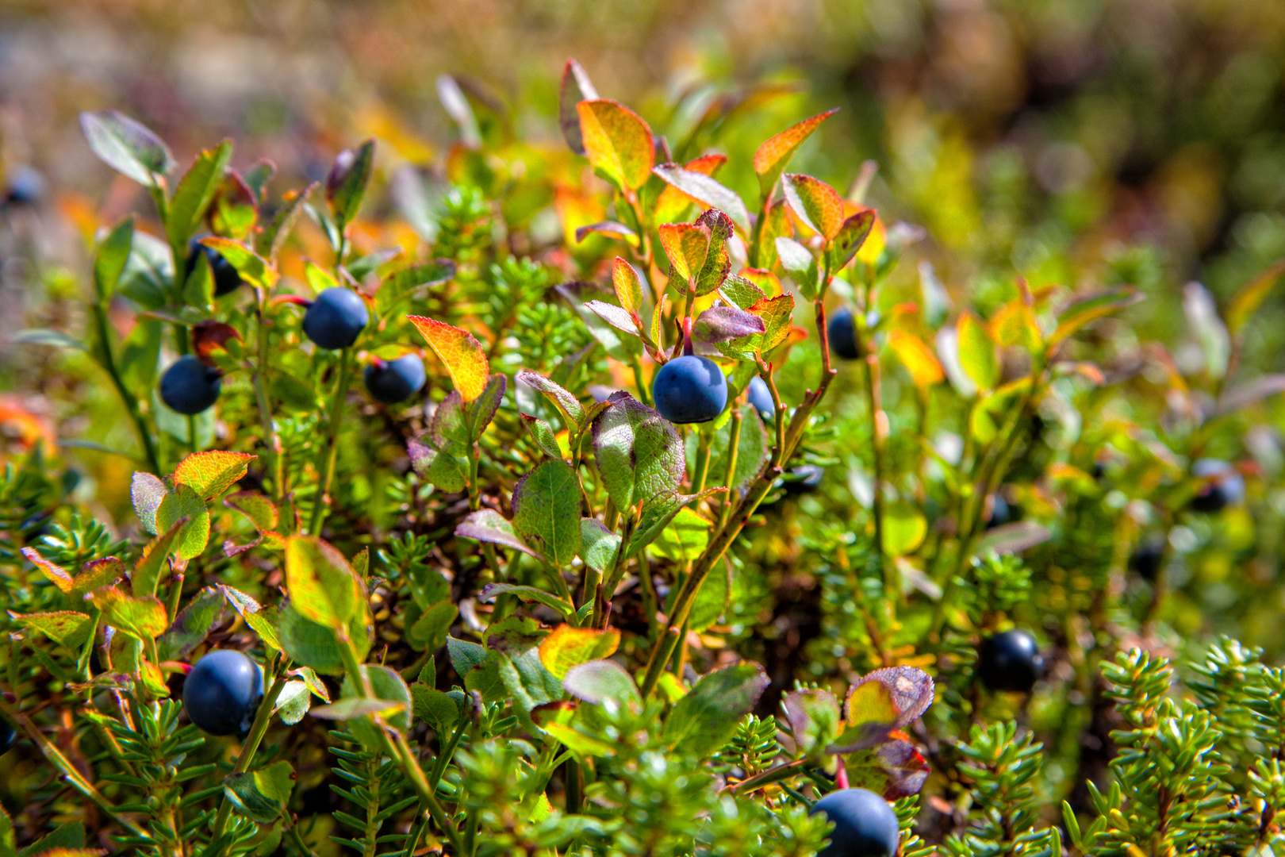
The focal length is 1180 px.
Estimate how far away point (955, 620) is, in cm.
16.0
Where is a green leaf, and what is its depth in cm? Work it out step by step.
Pixel: (636, 451)
Edge pixels: (617, 392), (650, 497)
Span in pixels = √((650 - 617)² + (497 - 392)²) = 110 px
Actual span ≈ 1.0 cm
Distance from the camera = focal length · actual span / span in pixels = 1180 · 1.0 / 110 = 10.7 cm
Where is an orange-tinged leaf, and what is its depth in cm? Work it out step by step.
Pixel: (617, 141)
Edge pixels: (588, 101), (644, 184)
Span in pixels = √((644 - 588)² + (184 - 101)²) = 100 px
Actual span ≈ 1.1 cm
Distance from the camera = focal length · actual span / span in pixels = 1180 · 1.1 / 100 = 13.0 cm
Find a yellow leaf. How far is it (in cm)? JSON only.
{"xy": [456, 355], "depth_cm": 11.7}
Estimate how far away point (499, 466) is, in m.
0.144
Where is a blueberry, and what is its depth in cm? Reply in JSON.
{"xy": [223, 693], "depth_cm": 11.7}
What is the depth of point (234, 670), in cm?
11.8
